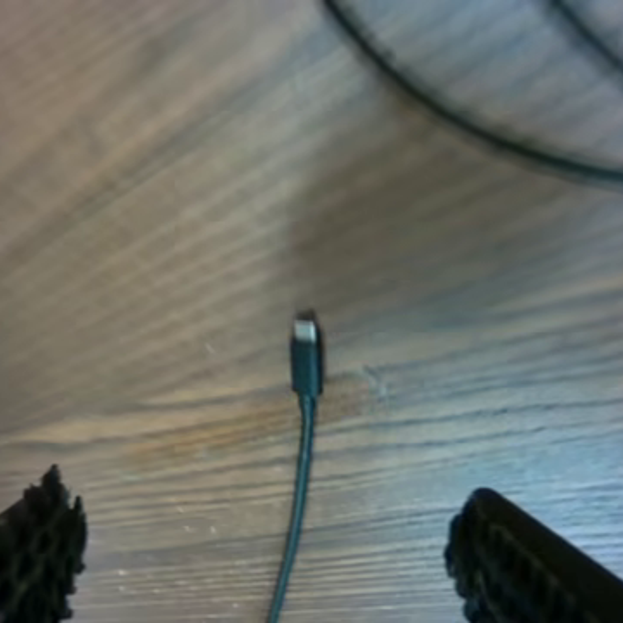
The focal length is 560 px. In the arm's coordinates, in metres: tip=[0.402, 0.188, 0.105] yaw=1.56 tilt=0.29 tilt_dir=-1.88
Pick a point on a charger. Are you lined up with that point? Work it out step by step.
Charger: pixel (307, 357)
Where the gripper would land: (369, 308)
Error right in the image ≈ -0.021 m
Error up in the image ≈ -0.019 m
Image right, in the arm's axes = (cos(yaw), sin(yaw)) = (cos(1.56), sin(1.56)) = (0.011, 1.000)
Image up, in the arm's axes = (-sin(yaw), cos(yaw)) = (-1.000, 0.011)
Move = error right × image right + error up × image up = -0.021 × (0.011, 1.000) + (-0.019) × (-1.000, 0.011) = (0.019, -0.021) m
New position = tip + move = (0.402, 0.188) + (0.019, -0.021) = (0.421, 0.167) m
Distance to move = √(0.019² + (-0.021)²) = 0.028 m
Lined up (within 0.02 m)? 0.028 ≥ 0.02, so no
